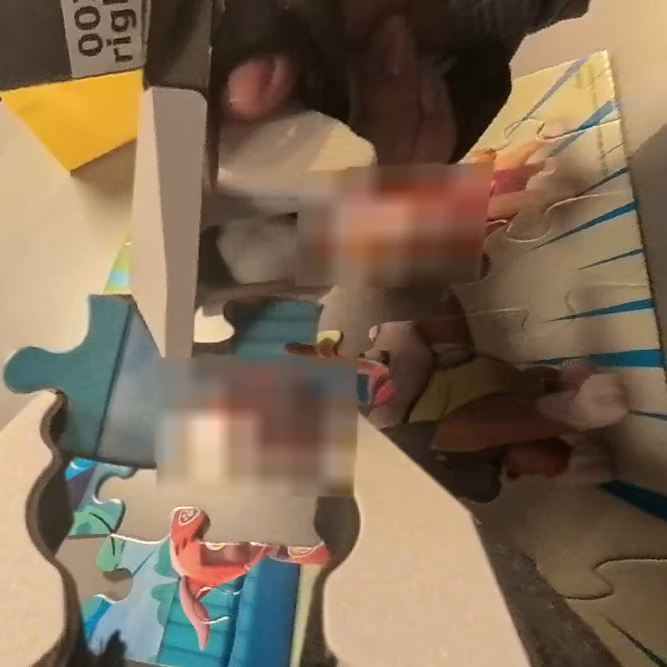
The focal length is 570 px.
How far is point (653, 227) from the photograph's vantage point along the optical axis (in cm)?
22.8

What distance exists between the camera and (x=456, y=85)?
21.3cm

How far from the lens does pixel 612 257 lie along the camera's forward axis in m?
0.224

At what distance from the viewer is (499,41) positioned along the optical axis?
215 millimetres

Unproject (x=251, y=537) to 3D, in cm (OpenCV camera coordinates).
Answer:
(-2.8, 7.0, 18.4)

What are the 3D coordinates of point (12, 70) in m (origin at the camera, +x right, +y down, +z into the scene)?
(-0.118, -0.093, 0.210)

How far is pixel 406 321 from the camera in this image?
0.230 meters

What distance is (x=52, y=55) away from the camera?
215 millimetres

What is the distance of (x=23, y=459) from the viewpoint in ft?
0.304

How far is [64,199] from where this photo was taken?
1.298 feet

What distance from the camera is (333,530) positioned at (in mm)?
104
